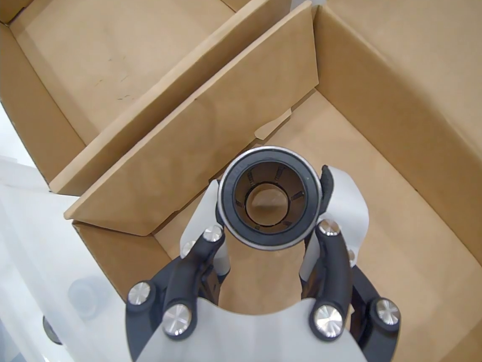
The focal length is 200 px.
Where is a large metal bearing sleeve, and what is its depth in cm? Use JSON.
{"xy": [282, 232], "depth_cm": 10.1}
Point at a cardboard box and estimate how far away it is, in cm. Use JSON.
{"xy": [106, 51], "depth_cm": 20.2}
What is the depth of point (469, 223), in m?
0.136
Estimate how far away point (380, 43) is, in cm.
10.7
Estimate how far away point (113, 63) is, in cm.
20.0
